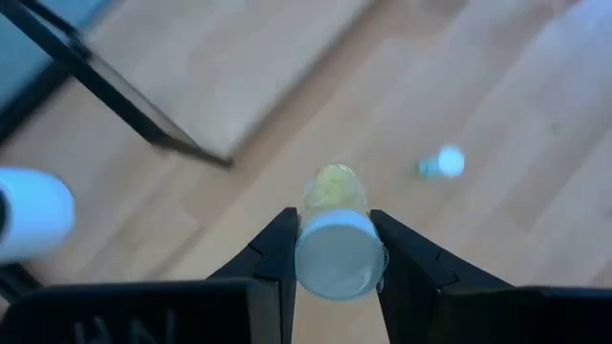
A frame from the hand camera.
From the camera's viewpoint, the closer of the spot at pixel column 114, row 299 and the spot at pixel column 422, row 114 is the spot at pixel column 114, row 299.
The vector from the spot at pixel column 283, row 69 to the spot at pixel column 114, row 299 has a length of 0.315 m.
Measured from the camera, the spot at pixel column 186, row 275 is 0.350 m away.
